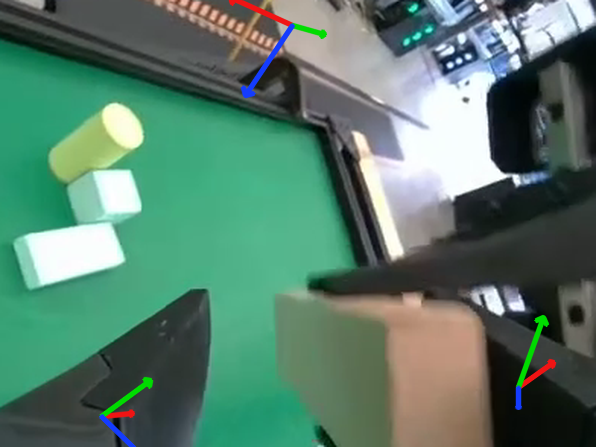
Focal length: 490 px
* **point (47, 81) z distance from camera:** 323 mm.
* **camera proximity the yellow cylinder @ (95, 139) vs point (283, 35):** The yellow cylinder @ (95, 139).
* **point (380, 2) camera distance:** 4509 mm.
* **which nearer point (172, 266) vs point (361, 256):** Point (172, 266).
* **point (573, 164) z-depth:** 154 mm.
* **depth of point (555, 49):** 161 mm.
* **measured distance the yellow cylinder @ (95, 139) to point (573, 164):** 241 mm.
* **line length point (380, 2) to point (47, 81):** 4684 mm.
